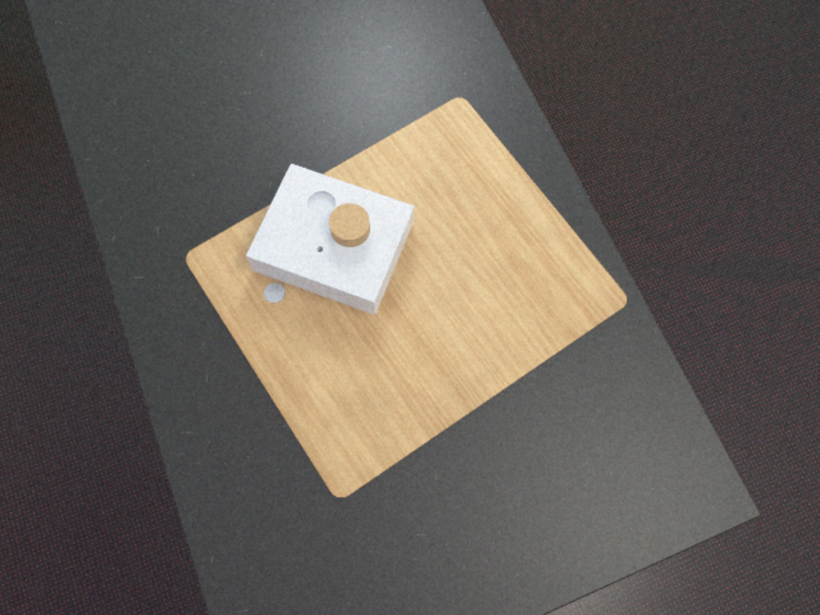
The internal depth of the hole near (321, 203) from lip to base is 0.3 inches.
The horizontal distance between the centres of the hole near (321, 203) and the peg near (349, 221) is 1.9 inches.
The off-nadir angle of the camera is 19 deg.
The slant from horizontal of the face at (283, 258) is 0 deg.
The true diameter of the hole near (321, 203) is 1.3 inches.
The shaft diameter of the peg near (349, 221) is 1.9 inches.
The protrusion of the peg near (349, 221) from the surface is 0.8 inches.
